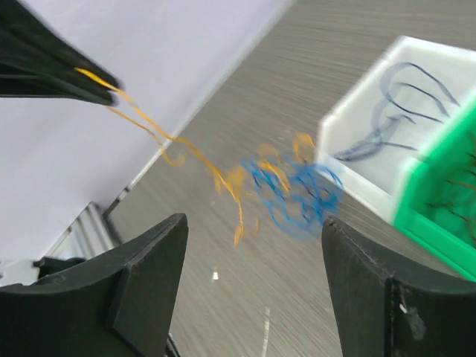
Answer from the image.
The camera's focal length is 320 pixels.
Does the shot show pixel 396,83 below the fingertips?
no
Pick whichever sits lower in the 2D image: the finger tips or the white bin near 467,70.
the finger tips
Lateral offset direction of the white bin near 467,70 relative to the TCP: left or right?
right
